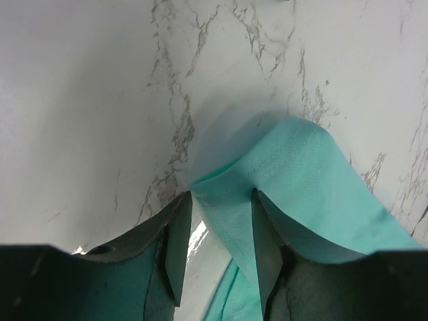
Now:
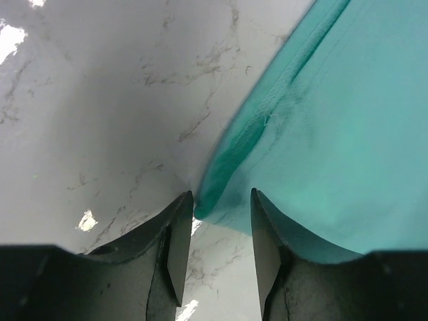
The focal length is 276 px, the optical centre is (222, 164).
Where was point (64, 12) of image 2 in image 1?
out of view
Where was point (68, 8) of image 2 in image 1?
out of view
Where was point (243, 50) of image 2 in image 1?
out of view
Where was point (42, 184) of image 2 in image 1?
out of view
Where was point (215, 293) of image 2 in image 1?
out of view
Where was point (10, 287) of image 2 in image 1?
on the gripper
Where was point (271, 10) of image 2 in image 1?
out of view
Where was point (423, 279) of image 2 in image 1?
on the gripper
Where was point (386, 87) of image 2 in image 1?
out of view
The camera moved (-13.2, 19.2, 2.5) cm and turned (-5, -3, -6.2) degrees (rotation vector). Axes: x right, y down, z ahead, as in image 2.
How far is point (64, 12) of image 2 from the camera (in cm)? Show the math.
Same point in image 1: out of view, so can't triangulate
Depth ≈ 9.7 cm
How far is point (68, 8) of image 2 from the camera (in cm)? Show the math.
Same point in image 1: out of view, so can't triangulate
Depth ≈ 9.7 cm
